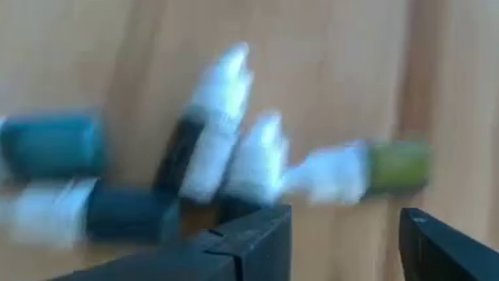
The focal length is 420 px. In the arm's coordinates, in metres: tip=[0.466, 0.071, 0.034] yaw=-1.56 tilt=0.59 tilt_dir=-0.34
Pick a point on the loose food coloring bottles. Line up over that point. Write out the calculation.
Loose food coloring bottles: at (199, 165)
Where the gripper would land: (316, 227)
Error right in the image ≈ -0.040 m
Error up in the image ≈ 0.017 m
Image right, in the arm's axes = (cos(yaw), sin(yaw)) = (cos(-1.56), sin(-1.56)) = (0.011, -1.000)
Image up, in the arm's axes = (-sin(yaw), cos(yaw)) = (1.000, 0.011)
Move = error right × image right + error up × image up = -0.040 × (0.011, -1.000) + 0.017 × (1.000, 0.011) = (0.017, 0.040) m
Target = tip + move = (0.466, 0.071) + (0.017, 0.040) = (0.483, 0.111) m
Distance to move = √(0.017² + 0.040²) = 0.043 m
Lined up before moving (within 0.02 m)? 0.043 ≥ 0.02, so no
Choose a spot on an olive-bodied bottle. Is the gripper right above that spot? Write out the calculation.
Olive-bodied bottle: at (376, 165)
Where the gripper would land: (316, 227)
Error right in the image ≈ 0.017 m
Error up in the image ≈ 0.021 m
Image right, in the arm's axes = (cos(yaw), sin(yaw)) = (cos(-1.56), sin(-1.56)) = (0.011, -1.000)
Image up, in the arm's axes = (-sin(yaw), cos(yaw)) = (1.000, 0.011)
Move = error right × image right + error up × image up = 0.017 × (0.011, -1.000) + 0.021 × (1.000, 0.011) = (0.021, -0.017) m
Target = tip + move = (0.466, 0.071) + (0.021, -0.017) = (0.487, 0.054) m
Distance to move = √(0.021² + (-0.017)²) = 0.027 m
Lined up (within 0.02 m)? 0.027 ≥ 0.02, so no
